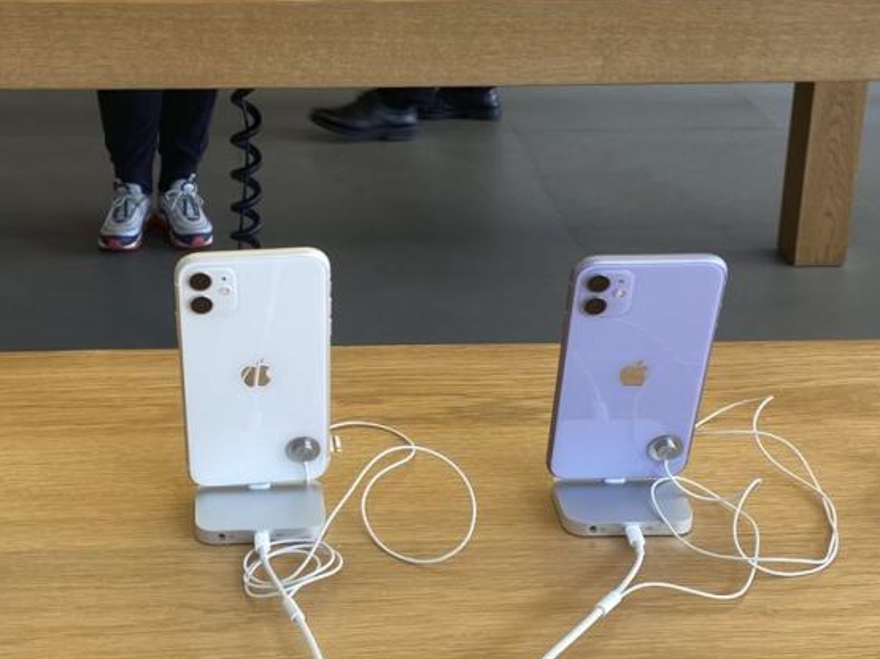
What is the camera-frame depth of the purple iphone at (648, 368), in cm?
89.9
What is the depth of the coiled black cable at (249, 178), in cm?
255.7
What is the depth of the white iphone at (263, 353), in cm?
89.0
